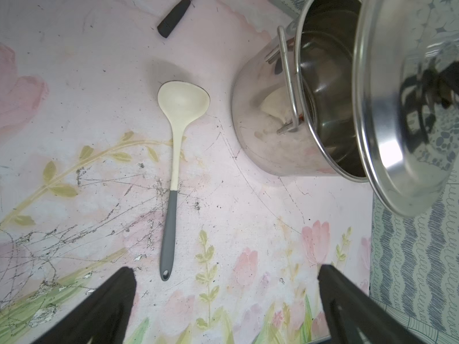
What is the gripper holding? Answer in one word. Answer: Nothing
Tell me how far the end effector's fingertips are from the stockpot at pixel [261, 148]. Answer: Around 9.9 inches.
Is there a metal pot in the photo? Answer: Yes, there is a shiny metal pot at the upper right.
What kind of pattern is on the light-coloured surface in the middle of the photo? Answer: pink flowers and green leaves
